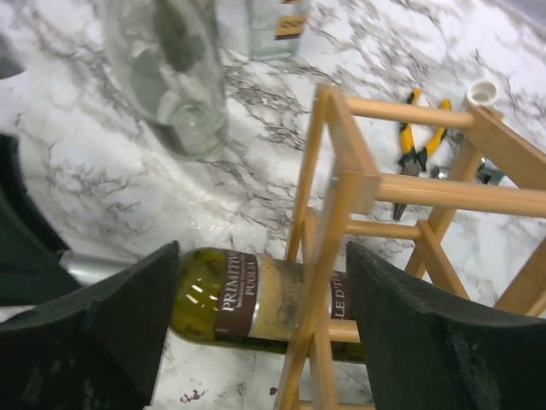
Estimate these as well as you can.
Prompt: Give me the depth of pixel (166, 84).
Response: 22.5 cm from the camera.

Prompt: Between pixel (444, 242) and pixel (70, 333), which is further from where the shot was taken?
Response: Pixel (444, 242) lies farther out.

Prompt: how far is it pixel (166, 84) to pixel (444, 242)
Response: About 33.8 cm, straight-line.

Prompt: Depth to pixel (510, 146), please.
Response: The depth is 16.6 cm.

